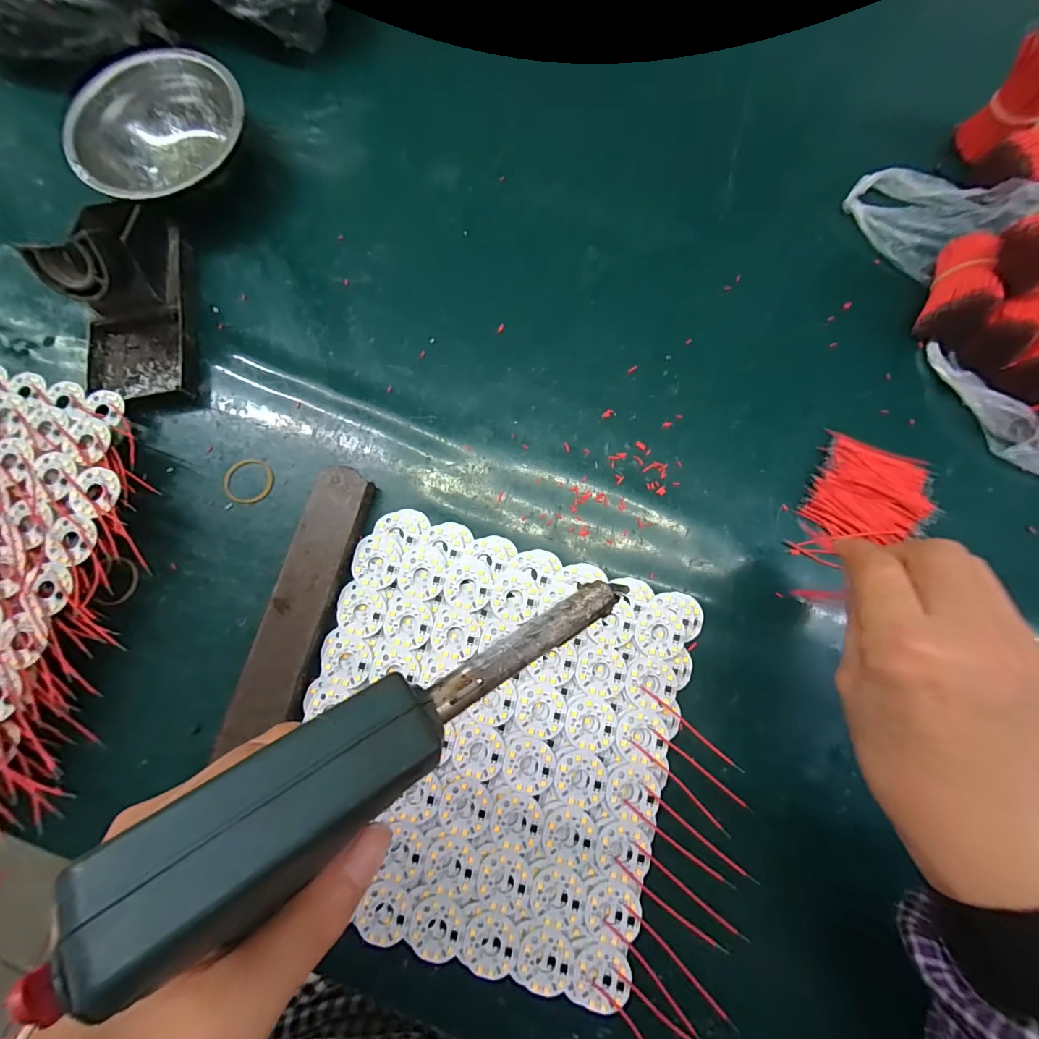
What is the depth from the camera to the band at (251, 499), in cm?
30.5
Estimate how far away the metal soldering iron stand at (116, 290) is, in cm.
30.2
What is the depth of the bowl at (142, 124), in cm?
34.0
